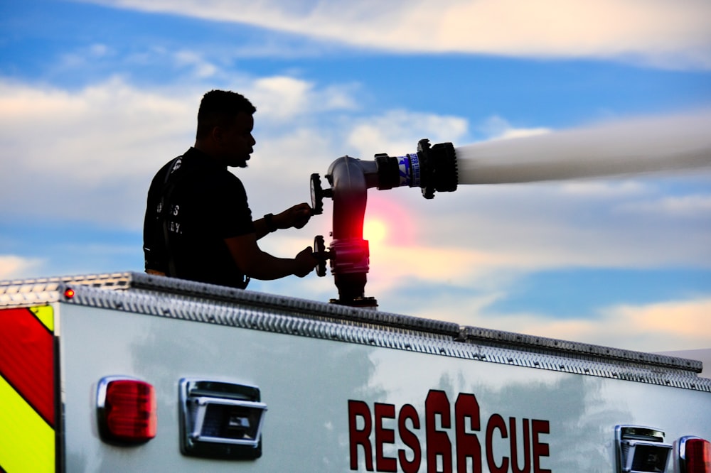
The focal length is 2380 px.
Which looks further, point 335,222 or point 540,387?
point 335,222

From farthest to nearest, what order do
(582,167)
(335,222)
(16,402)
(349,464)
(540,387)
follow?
(582,167), (335,222), (540,387), (349,464), (16,402)

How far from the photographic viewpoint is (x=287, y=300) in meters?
8.59

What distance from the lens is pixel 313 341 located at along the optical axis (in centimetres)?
859

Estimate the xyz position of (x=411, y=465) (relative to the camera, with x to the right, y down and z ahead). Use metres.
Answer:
(0.21, 0.88, 9.18)

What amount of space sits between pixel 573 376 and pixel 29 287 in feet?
14.2

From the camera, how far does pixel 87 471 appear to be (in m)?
6.94

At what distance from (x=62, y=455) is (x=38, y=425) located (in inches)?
6.0

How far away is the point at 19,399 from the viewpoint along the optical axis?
7.03m

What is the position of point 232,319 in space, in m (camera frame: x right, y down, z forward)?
(-0.42, 0.28, 8.07)

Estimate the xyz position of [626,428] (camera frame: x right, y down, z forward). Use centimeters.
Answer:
(130, 92, 1145)

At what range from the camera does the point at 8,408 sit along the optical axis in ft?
23.2

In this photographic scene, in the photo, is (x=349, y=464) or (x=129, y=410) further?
(x=349, y=464)

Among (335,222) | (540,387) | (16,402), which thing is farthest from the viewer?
(335,222)

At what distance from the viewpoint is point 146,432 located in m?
7.20

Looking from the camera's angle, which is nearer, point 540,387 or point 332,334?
point 332,334

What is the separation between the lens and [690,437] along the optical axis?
1214 cm

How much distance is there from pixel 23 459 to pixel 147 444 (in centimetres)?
46

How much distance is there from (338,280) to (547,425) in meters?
3.45

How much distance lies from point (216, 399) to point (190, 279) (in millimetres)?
3149

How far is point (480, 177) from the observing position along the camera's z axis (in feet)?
54.6

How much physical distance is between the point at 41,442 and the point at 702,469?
19.3 ft

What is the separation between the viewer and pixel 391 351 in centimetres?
924
